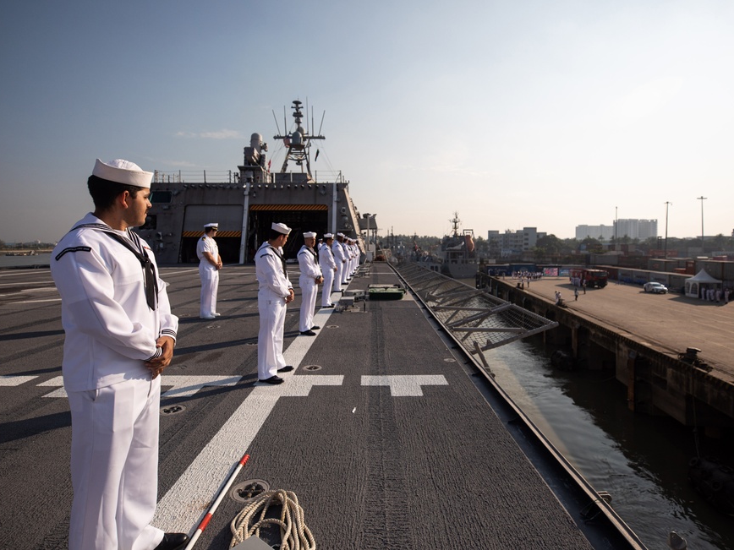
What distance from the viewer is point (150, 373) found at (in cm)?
216

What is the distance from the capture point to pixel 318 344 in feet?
24.2

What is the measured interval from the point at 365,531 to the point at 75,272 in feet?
7.04

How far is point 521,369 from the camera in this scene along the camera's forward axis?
19127 mm

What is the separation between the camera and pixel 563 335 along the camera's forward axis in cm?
2257

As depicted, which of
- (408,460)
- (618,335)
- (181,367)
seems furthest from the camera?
(618,335)

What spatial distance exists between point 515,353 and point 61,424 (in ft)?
70.4

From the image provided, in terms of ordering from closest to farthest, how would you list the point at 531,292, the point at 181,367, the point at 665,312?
the point at 181,367, the point at 665,312, the point at 531,292

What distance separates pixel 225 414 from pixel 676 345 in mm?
15382

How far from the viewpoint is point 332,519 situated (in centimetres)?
256

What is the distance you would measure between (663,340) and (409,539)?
53.2ft

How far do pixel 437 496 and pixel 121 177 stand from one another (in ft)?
9.14

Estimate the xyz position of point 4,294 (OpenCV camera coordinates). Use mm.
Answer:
(-12697, 690, 14286)

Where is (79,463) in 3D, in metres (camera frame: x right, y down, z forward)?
(-1.34, 0.88, 1.90)

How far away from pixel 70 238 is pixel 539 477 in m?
3.33

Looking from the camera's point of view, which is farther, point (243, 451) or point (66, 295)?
point (243, 451)

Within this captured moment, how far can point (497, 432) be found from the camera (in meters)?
3.72

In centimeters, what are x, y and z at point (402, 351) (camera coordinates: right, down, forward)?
(59, 127, 668)

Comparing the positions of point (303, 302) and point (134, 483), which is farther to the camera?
point (303, 302)

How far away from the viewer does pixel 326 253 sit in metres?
12.4

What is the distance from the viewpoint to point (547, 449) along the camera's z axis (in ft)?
10.9

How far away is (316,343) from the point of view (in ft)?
24.5
